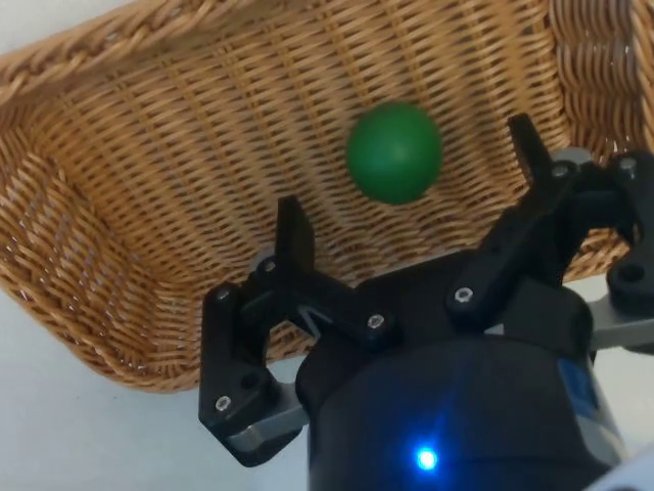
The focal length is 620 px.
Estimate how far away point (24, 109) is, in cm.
27.9
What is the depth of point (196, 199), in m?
0.323
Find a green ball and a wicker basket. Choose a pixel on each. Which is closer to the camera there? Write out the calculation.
Green ball: at (393, 152), depth ≈ 25.8 cm
Wicker basket: at (159, 123), depth ≈ 29.5 cm
Comparison: 25.8 < 29.5
Closer to the camera: green ball
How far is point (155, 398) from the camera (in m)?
0.464
